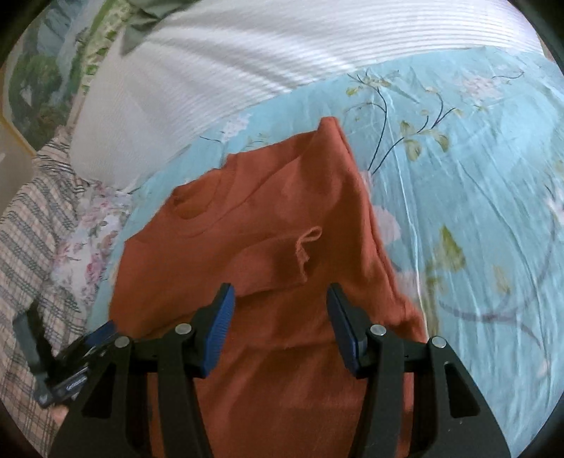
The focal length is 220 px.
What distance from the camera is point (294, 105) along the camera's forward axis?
316mm

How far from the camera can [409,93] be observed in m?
0.193

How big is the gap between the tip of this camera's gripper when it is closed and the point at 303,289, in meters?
0.036

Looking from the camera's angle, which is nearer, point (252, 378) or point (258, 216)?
point (252, 378)

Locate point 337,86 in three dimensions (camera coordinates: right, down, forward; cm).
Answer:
(9.2, -23.5, 28.2)

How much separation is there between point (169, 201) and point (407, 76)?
0.452 metres

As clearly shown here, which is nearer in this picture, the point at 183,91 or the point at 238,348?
the point at 238,348

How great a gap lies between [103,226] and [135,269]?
1.221 ft

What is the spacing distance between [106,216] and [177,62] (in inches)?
20.55

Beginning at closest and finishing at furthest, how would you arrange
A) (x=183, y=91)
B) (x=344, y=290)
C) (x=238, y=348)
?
(x=344, y=290) → (x=238, y=348) → (x=183, y=91)

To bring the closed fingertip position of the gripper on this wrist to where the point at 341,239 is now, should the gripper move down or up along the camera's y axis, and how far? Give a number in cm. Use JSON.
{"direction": "up", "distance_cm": 3.2}

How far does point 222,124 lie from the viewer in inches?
15.51

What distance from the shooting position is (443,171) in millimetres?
138

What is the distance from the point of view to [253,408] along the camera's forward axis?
131 millimetres

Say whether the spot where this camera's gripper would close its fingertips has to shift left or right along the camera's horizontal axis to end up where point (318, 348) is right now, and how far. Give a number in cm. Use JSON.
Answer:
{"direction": "right", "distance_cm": 2.5}

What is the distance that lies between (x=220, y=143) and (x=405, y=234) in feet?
1.165

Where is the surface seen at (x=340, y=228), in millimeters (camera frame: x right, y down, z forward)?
(48, -4, 168)

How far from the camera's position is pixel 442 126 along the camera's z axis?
149 mm

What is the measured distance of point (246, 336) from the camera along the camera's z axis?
0.163 meters

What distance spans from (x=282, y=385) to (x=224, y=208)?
221mm

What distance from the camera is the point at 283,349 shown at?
0.484ft

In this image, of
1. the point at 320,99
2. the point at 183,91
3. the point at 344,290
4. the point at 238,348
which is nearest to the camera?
the point at 344,290

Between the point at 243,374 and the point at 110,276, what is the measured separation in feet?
1.796

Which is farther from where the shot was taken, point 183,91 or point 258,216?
point 183,91

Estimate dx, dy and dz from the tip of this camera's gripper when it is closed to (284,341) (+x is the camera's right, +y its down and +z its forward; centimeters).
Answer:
(0.3, 4.4, 1.8)

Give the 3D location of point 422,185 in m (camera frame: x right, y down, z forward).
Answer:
(0.117, -0.039, 0.147)

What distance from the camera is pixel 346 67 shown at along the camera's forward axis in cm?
28.4
